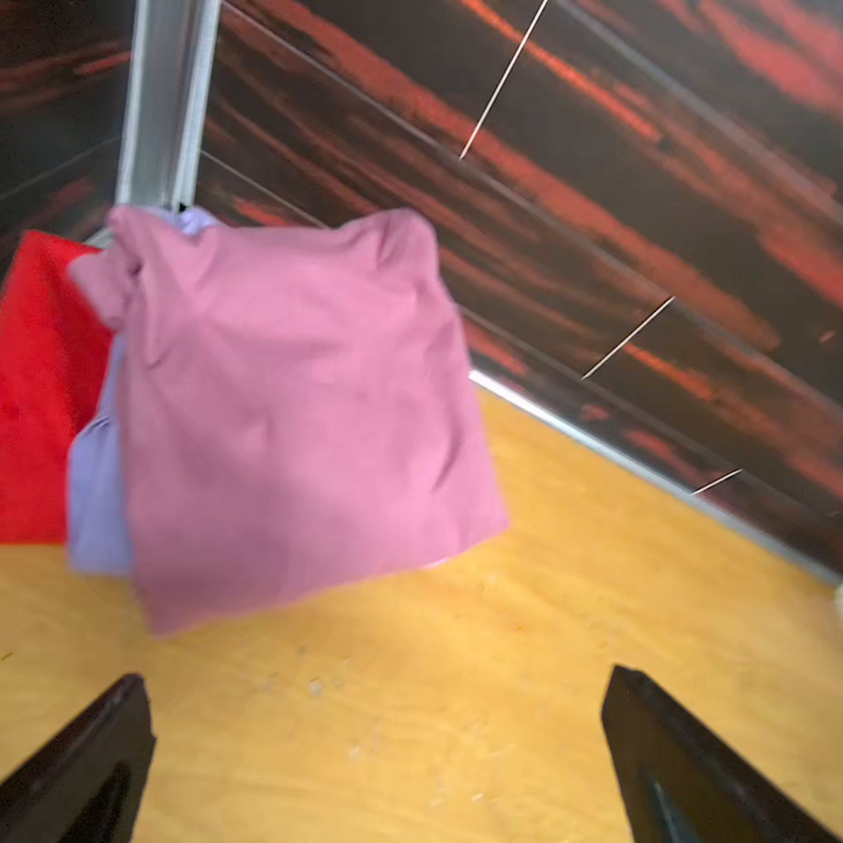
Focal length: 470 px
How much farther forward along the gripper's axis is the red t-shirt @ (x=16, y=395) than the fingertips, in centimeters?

Estimated 14.0 centimeters.

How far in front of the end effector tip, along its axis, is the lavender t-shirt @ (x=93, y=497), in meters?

About 0.108 meters along the axis.

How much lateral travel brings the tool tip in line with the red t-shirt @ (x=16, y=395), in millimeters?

163 millimeters to the left, more or less.

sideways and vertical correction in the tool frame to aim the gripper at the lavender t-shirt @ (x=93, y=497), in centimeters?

To center the lavender t-shirt @ (x=93, y=497) on the tool axis, the gripper moves 11.9 centimeters to the left and 3.2 centimeters down.

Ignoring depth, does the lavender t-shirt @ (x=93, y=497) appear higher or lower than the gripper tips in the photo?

In the photo, the lavender t-shirt @ (x=93, y=497) appears higher than the gripper tips.

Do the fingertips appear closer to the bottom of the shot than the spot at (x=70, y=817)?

No.

